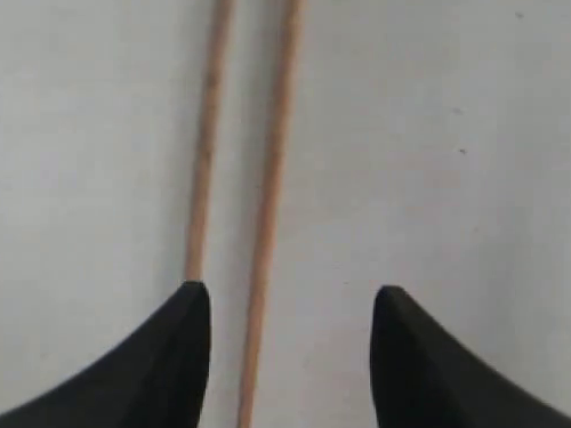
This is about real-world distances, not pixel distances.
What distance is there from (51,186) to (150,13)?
0.248 feet

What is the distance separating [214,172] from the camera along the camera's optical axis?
224 mm

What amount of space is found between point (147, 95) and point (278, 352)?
12.3 centimetres

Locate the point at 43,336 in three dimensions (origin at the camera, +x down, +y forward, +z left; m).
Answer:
(0.049, 0.229, 0.097)

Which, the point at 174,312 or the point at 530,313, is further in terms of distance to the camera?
the point at 530,313

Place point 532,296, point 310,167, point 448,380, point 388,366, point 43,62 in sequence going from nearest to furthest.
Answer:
1. point 448,380
2. point 388,366
3. point 43,62
4. point 310,167
5. point 532,296

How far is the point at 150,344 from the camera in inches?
3.50

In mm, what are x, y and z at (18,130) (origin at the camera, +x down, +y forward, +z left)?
(-31, 207, 99)

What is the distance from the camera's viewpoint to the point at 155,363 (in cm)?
8.3

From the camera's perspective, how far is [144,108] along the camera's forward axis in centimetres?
21.3

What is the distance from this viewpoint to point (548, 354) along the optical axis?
0.277 m

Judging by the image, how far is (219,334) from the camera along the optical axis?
0.244 meters

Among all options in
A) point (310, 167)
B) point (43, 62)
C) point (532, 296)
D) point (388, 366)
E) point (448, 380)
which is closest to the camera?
point (448, 380)

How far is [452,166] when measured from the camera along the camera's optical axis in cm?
24.2

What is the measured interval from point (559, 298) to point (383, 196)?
0.102 metres

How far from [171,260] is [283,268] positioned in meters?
0.047

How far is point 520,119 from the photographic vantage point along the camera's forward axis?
0.796ft

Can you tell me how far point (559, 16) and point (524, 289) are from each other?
0.121m

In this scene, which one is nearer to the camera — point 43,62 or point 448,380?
point 448,380

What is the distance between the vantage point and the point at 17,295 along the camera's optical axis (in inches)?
8.76

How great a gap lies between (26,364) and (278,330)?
0.103 m

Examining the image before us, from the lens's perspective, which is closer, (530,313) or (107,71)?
(107,71)

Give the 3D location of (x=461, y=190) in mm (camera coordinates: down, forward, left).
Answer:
(-11, 246, -76)
